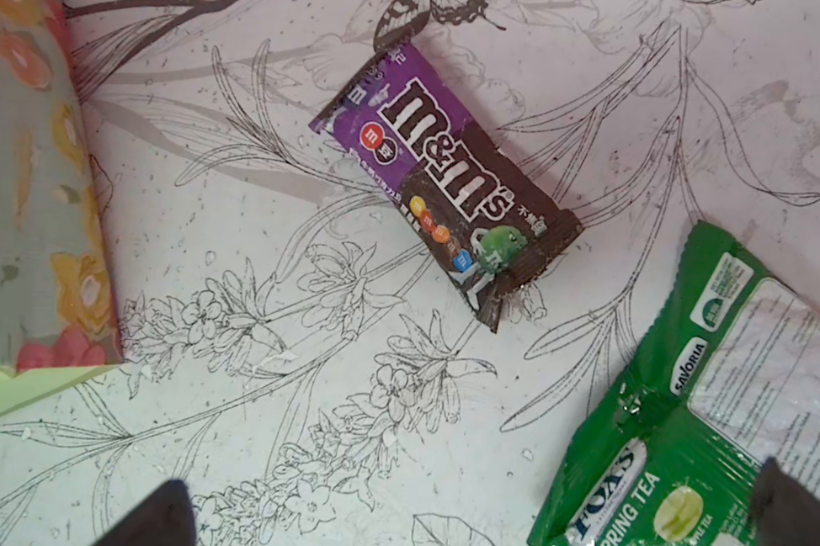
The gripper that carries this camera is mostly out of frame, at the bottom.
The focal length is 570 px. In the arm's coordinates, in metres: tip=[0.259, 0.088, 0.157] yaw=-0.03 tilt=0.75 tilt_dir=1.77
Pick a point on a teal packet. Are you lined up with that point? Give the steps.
Teal packet: at (742, 384)
Spot straight below the gripper: (550, 419)
Error right in the image ≈ 0.070 m
Error up in the image ≈ 0.016 m
Image right, in the arm's axes = (cos(yaw), sin(yaw)) = (cos(-0.03), sin(-0.03)) = (1.000, -0.030)
Image up, in the arm's axes = (-sin(yaw), cos(yaw)) = (0.030, 1.000)
Move = error right × image right + error up × image up = 0.070 × (1.000, -0.030) + 0.016 × (0.030, 1.000) = (0.070, 0.014) m
New position = tip + move = (0.259, 0.088) + (0.070, 0.014) = (0.329, 0.102) m
Length of the move = √(0.070² + 0.014²) = 0.071 m
Lined up (within 0.02 m)? 0.071 ≥ 0.02, so no
